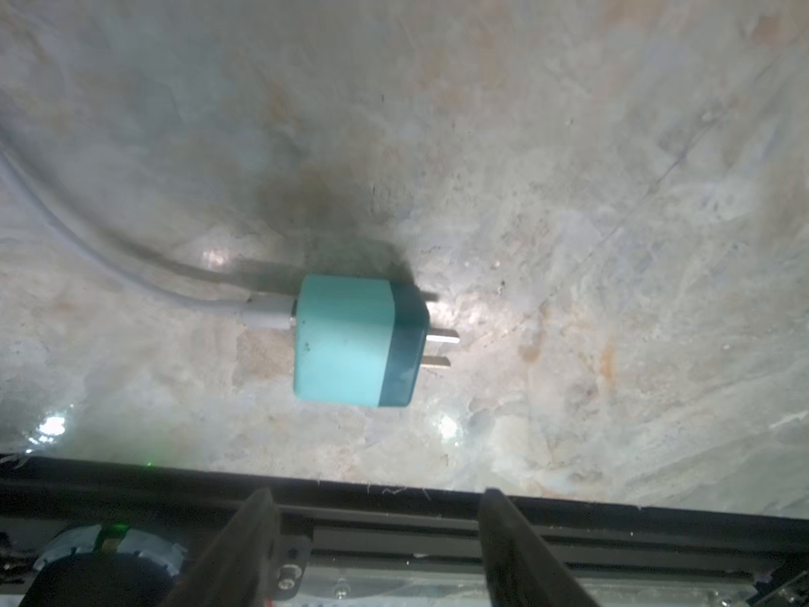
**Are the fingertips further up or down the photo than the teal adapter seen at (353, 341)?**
Down.

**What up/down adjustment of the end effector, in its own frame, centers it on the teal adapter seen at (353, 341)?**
Up by 0.9 in.

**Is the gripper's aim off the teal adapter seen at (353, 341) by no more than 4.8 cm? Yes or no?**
Yes.

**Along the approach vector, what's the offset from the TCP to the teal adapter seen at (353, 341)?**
1.6 in.

